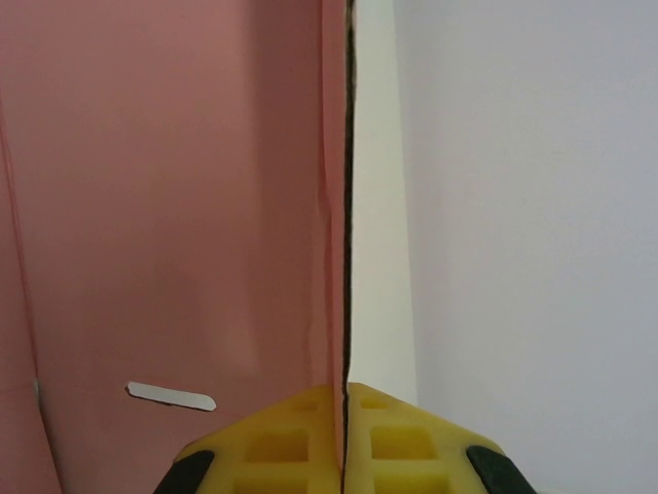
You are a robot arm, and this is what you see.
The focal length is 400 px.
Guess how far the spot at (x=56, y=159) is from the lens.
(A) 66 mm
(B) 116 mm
B
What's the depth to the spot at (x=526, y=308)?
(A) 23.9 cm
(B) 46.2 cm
B
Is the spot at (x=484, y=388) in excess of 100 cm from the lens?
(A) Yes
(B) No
B
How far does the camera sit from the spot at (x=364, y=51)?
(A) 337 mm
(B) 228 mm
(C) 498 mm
A
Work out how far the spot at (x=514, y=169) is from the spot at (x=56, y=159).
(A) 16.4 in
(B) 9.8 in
A
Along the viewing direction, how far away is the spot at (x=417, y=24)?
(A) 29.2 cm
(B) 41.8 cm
B
